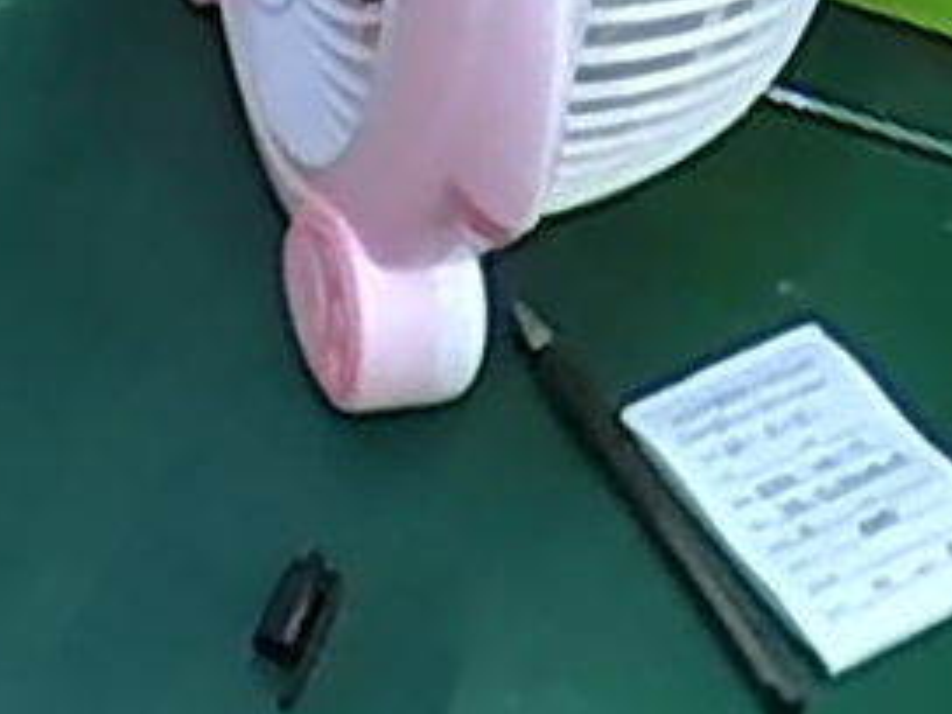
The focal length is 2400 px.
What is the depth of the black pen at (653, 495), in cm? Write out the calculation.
Edge pixels: (508, 299), (801, 713)
Actual span across the line of sight ≈ 13.0 cm
Span in pixels = sqrt((801 - 508)^2 + (713 - 299)^2) = 507 px
Depth = focal length * actual span / span in pixels = 2400 * 13.0 / 507 = 61.5 cm
